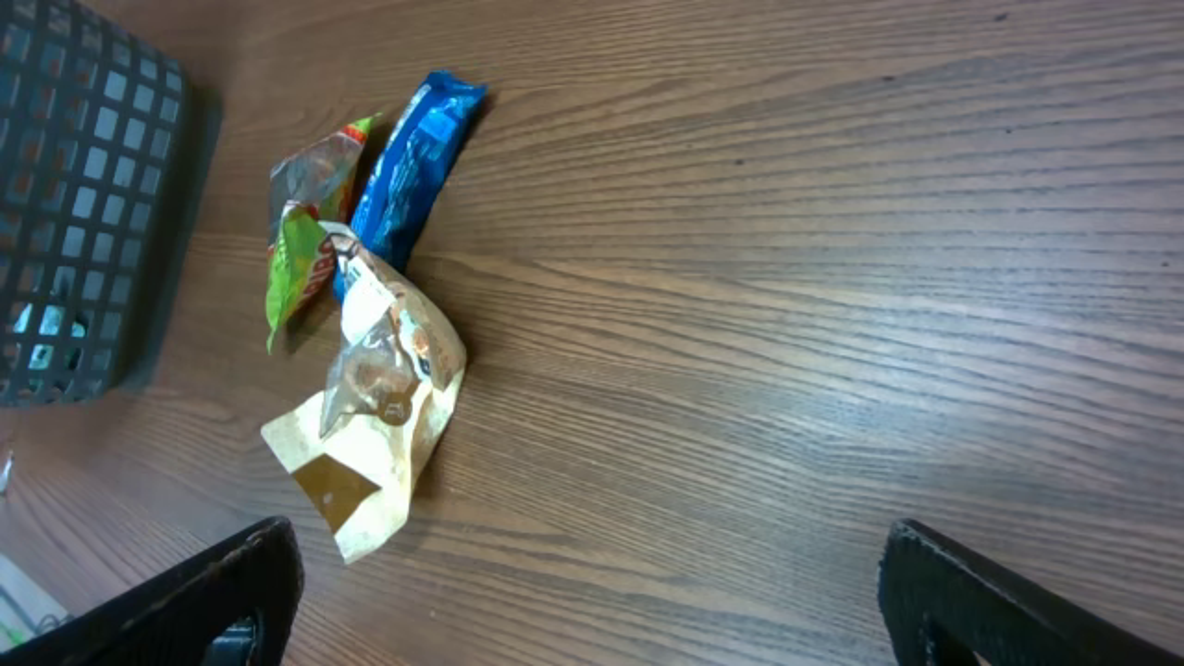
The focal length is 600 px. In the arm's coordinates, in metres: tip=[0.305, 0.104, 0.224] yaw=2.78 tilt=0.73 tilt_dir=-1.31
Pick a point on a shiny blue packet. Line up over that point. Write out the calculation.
Shiny blue packet: at (413, 167)
Spot straight below the gripper: (807, 462)
Offset right in the image ~ -0.257 m
Offset up in the image ~ 0.199 m
Image right, in the arm's axes = (cos(yaw), sin(yaw)) = (cos(2.78), sin(2.78)) = (-0.935, 0.354)
Image up, in the arm's axes = (-sin(yaw), cos(yaw)) = (-0.354, -0.935)
Move = offset right * image right + offset up * image up = -0.257 * (-0.935, 0.354) + 0.199 * (-0.354, -0.935) = (0.170, -0.277) m
New position = tip + move = (0.305, 0.104) + (0.170, -0.277) = (0.475, -0.173) m
Distance to move = sqrt(0.170**2 + (-0.277)**2) = 0.325 m
Lined up before the move (within 0.02 m)? 0.325 >= 0.02, so no
